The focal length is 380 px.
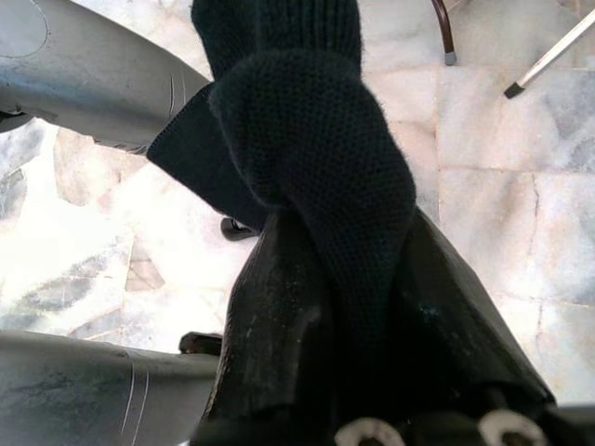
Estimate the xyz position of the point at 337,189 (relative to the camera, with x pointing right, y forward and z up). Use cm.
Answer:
(0.6, 5.9, 0.5)

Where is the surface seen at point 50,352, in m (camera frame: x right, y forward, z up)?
(-0.158, 0.238, -0.086)

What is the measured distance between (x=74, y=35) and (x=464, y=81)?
2.784 ft

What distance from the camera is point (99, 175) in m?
0.964

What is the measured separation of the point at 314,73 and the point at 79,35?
0.248 m

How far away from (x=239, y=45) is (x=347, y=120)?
3.4 cm

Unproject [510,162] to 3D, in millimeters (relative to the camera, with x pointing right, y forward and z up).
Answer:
(452, 800, 120)

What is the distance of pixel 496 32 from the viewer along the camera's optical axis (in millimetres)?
893

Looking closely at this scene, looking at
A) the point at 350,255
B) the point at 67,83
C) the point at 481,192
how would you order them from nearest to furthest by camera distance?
the point at 350,255
the point at 67,83
the point at 481,192

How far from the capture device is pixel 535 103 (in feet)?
2.721

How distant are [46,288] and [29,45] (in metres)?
0.858

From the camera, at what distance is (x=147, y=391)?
0.274 metres

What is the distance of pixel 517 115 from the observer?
0.827 meters

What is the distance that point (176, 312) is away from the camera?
2.704 feet

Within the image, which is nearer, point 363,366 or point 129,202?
point 363,366

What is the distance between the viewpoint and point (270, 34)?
6.8cm

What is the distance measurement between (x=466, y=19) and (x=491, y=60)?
134 millimetres

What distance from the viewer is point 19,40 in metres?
0.217

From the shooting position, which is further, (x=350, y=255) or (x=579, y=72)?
(x=579, y=72)

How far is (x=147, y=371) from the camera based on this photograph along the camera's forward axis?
27.9cm

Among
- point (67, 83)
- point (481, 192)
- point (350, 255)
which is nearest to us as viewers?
point (350, 255)

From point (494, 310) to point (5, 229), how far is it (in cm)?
120.0
